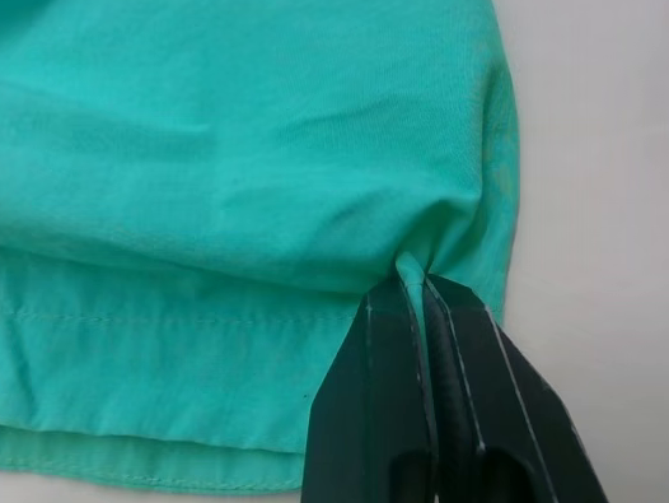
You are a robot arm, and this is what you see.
Estimate how far the point at <645, 24> lies from the point at <118, 288> in the physical scene. 0.125 metres
Does the point at <403, 205> sit beyond the 0.06 metres mark from the camera? (yes/no) Yes
What is the direct line distance between the point at <609, 91> and the point at <54, 41>? 0.133 metres
How far does the point at <54, 41> lie from the point of view of this shot? 0.129 metres
how far the point at <101, 308> from the point at <443, 465> 0.077 metres
Give the depth of the point at <118, 288> relative to the camera. 0.106 metres
Distance of the point at <645, 24> from the lens? 0.102 metres
